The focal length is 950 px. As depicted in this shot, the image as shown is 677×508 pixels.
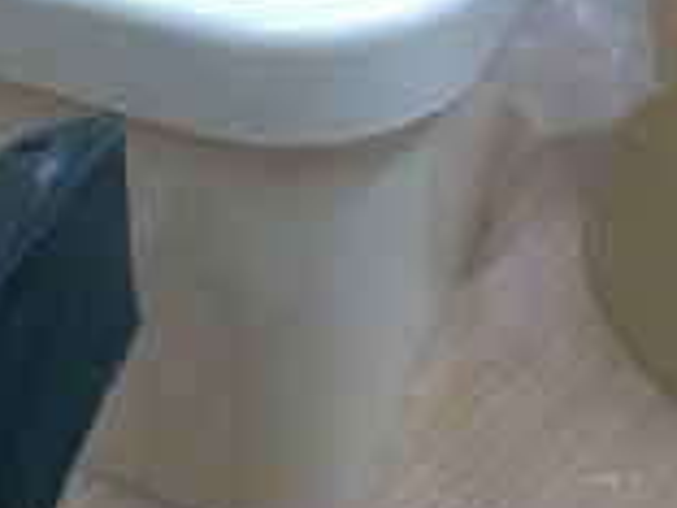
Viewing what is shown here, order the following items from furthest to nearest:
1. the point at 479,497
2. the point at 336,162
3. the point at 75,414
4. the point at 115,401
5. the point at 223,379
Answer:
the point at 479,497 > the point at 115,401 > the point at 223,379 > the point at 336,162 > the point at 75,414

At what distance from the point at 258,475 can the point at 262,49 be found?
11.4cm

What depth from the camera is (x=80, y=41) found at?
0.365ft

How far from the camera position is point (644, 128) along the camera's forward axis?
0.740 feet

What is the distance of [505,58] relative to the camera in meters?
0.141

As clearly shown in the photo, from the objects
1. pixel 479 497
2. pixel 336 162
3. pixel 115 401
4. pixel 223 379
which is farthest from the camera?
pixel 479 497

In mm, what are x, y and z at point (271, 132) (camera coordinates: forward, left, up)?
(112, 8, 15)

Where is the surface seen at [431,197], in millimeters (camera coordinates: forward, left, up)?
(159, -16, 10)

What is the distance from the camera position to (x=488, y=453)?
23.7cm

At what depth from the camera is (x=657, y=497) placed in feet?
0.759

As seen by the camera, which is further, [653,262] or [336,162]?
[653,262]

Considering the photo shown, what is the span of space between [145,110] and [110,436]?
0.111 m

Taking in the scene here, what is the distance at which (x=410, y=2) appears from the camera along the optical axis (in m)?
0.109

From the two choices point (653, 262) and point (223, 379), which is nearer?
point (223, 379)

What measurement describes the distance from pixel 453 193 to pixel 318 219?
5.4cm

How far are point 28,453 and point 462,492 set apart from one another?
166mm

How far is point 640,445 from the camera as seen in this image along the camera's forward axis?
240 millimetres

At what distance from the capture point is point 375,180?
0.431 feet

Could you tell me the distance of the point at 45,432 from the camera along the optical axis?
0.082 m

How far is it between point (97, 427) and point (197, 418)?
3.4 centimetres

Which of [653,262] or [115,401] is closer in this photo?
[115,401]

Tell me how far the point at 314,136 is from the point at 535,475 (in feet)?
0.482

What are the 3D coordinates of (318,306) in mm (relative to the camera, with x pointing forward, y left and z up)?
(152, 3, -8)
